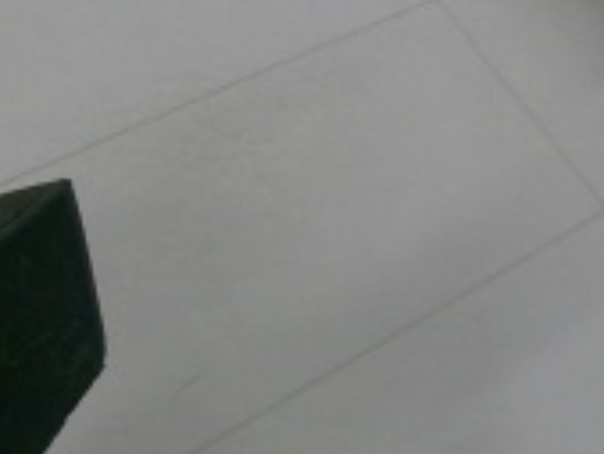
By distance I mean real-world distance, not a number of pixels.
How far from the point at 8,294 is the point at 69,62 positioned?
0.18m

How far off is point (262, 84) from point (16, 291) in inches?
6.80

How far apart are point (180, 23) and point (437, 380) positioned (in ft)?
0.46

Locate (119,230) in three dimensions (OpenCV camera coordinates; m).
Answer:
(-0.048, 0.001, 0.223)

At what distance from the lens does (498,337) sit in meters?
0.20

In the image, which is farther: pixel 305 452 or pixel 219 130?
pixel 219 130

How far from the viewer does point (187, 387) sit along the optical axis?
0.20m

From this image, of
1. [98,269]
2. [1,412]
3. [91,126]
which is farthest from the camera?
[91,126]

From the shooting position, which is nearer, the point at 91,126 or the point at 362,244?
the point at 362,244

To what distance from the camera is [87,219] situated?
225 mm

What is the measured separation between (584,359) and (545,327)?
1.4cm

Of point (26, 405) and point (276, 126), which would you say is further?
point (276, 126)

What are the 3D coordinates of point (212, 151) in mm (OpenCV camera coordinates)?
(-25, -21, 234)

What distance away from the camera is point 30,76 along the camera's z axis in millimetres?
248

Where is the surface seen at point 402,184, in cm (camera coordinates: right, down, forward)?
(3.0, -1.2, 22.7)

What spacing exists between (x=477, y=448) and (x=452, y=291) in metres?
0.04

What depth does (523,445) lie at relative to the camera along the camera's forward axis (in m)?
0.19

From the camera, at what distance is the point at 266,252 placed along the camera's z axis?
0.716ft

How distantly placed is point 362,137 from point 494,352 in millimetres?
76

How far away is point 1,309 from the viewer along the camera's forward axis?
78mm

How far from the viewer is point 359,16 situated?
0.26 m

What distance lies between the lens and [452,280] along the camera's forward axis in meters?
0.21

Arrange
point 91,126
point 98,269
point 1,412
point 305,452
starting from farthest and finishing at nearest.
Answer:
point 91,126
point 98,269
point 305,452
point 1,412
